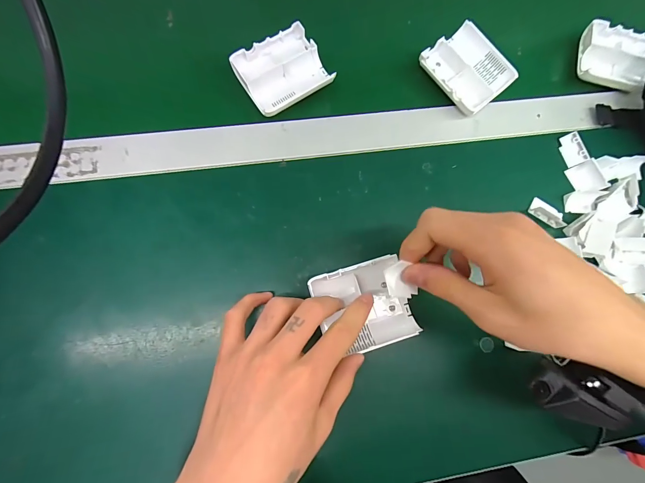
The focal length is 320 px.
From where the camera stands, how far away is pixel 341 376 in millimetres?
232

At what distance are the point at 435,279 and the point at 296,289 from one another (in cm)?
12.5

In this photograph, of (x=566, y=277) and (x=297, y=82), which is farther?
(x=297, y=82)

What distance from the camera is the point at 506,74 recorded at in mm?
324

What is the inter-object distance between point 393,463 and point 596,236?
291mm

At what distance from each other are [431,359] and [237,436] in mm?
227

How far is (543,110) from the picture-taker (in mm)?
333

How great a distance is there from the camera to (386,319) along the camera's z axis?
276 millimetres

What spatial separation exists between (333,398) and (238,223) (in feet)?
0.554

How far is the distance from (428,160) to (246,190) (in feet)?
0.601

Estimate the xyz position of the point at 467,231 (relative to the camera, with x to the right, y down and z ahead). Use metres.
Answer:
(0.085, -0.006, 0.186)

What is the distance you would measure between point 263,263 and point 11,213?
0.191m

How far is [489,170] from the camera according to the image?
32.1 centimetres

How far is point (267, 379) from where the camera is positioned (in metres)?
0.192

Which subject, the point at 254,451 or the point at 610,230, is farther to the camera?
the point at 610,230

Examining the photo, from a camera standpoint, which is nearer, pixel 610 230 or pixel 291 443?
pixel 291 443

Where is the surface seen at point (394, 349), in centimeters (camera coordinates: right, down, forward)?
(8.0, 12.0, 35.0)

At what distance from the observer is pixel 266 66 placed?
0.317 m

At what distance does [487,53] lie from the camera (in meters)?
0.328

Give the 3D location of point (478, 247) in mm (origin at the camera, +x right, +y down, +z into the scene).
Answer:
(90, 3, 183)

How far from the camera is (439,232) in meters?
0.195
